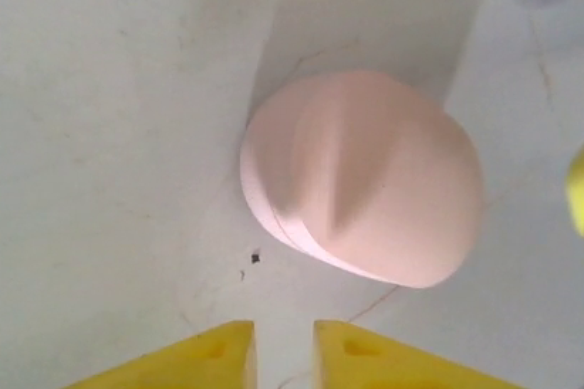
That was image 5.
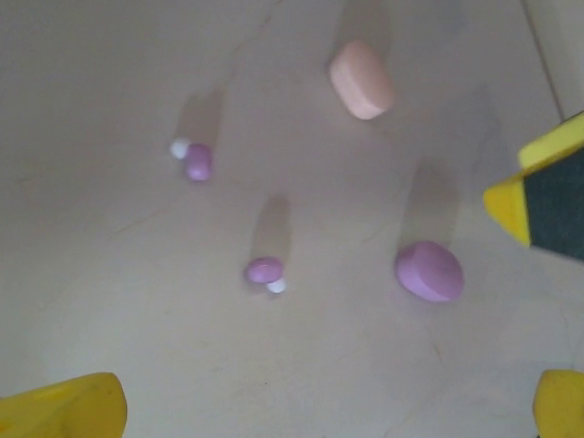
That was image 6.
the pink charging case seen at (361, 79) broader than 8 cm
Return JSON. {"value": false}
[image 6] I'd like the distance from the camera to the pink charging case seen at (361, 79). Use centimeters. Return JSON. {"value_cm": 31.4}
